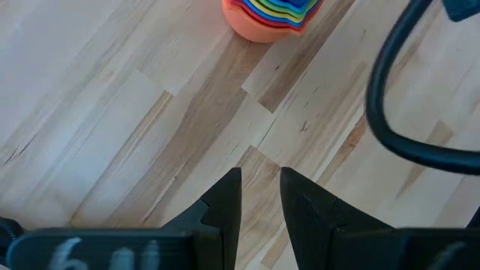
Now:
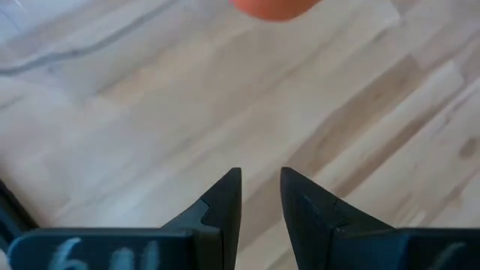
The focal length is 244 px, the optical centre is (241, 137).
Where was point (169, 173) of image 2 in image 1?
[87, 107]
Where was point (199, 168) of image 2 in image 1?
[119, 93]
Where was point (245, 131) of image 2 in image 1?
[159, 39]
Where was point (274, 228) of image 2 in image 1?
[222, 136]
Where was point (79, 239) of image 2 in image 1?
on the gripper
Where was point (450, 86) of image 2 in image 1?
out of view
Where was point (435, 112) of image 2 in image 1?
out of view
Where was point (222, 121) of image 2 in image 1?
[128, 34]
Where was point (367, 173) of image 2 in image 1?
[312, 53]
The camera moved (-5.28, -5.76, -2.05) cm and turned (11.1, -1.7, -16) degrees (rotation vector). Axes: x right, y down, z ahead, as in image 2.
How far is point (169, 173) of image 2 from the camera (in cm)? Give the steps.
Same point in image 1: (87, 107)
Lens distortion: small
With the camera's turn undone = (87, 107) rotated by (-11.1, 1.7, 16) degrees = (107, 115)
Parallax in x = 107 − 169 = -62 px
Pixels from centre = 107 − 241 = -134 px
Depth = (focal length × move right − pixels from centre × move ahead) / parallax = (244 × (-5.28) − (-134) × (-2.05)) / (-62) = (-1288.32 − 274.7) / (-62) = -1563.02 / (-62) = 25.2 cm
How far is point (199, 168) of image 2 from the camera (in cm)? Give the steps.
Same point in image 1: (119, 93)
Lens distortion: small
With the camera's turn undone = (119, 93) rotated by (-11.1, 1.7, 16) degrees = (141, 111)
Parallax in x = 141 − 199 = -58 px
Pixels from centre = 141 − 241 = -100 px
Depth = (focal length × move right − pixels from centre × move ahead) / parallax = (244 × (-5.28) − (-100) × (-2.05)) / (-58) = (-1288.32 − 205) / (-58) = -1493.32 / (-58) = 25.7 cm
